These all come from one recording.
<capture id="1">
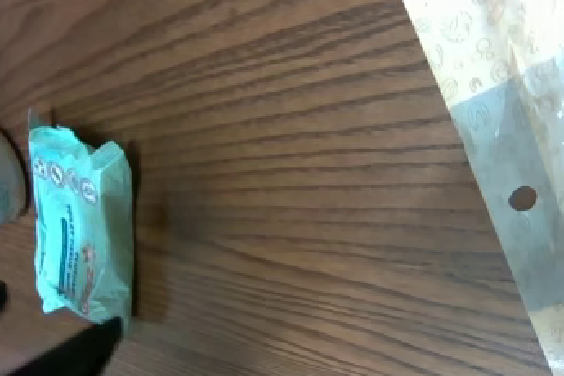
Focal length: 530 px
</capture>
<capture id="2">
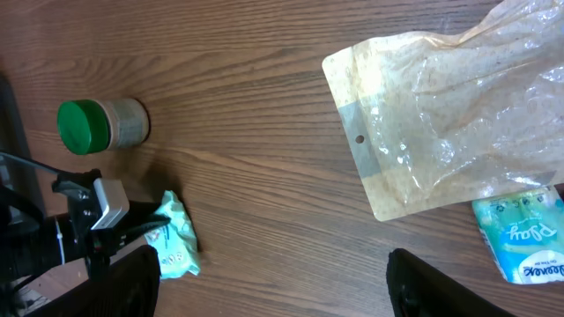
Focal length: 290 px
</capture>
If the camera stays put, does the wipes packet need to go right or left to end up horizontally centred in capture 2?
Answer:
left
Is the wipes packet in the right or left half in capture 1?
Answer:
left
